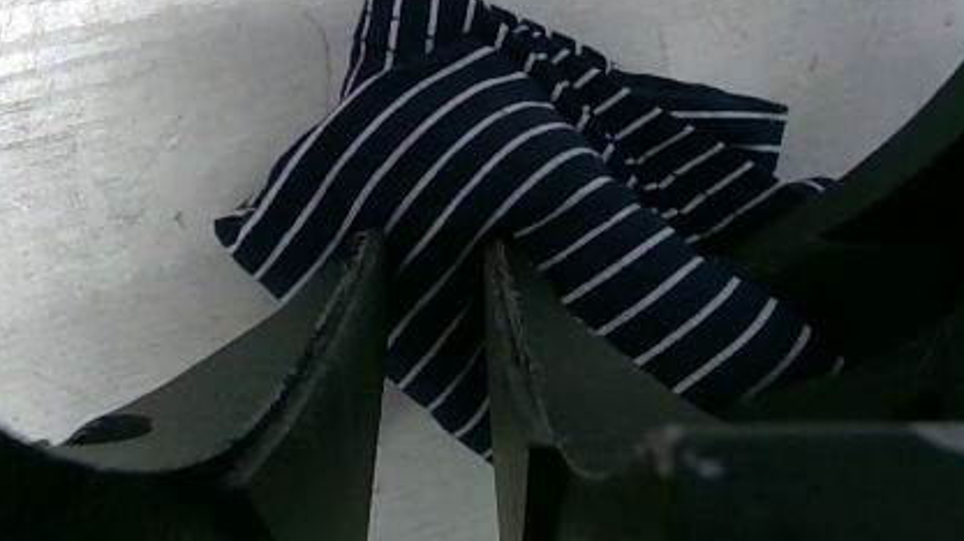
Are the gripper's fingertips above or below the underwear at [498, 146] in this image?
below
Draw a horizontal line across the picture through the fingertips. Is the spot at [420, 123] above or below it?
above
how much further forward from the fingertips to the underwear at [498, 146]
1.3 cm
